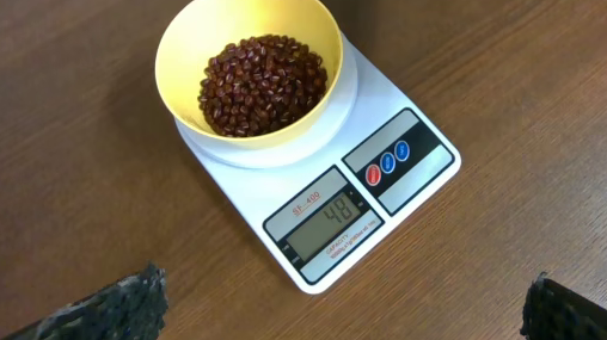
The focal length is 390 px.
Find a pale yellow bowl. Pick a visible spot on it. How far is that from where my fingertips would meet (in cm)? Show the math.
Where the fingertips would meet: pixel (347, 296), depth ~ 9.5 cm
Pale yellow bowl: pixel (256, 7), depth ~ 28.1 cm
Forward = object depth - fingertip depth = 28.1 - 9.5 = 18.6 cm
Right of the fingertips ~ -6.8 cm
Down from the fingertips ~ -14.4 cm
Total distance = sqrt(forward**2 + right**2 + down**2) = sqrt(18.6**2 + (-6.8)**2 + (-14.4)**2) = 24.5 cm
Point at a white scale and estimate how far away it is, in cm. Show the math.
Pixel: (324, 190)
Edges: (241, 214), (396, 87)
Apparent size = sqrt((396 - 241)**2 + (214 - 87)**2) = 200 px
Real size ~ 15.1 cm
Depth = focal length * real size / apparent size = 390 * 15.1 / 200 = 29.4 cm
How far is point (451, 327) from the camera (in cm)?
26.6
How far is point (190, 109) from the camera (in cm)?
26.5
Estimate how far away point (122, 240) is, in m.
0.290
